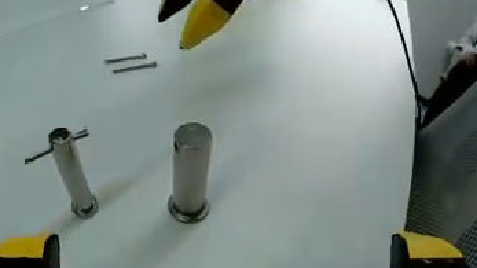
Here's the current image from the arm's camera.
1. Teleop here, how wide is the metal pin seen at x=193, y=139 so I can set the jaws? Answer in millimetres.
18 millimetres.
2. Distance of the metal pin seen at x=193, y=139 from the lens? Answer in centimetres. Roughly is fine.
14 centimetres.
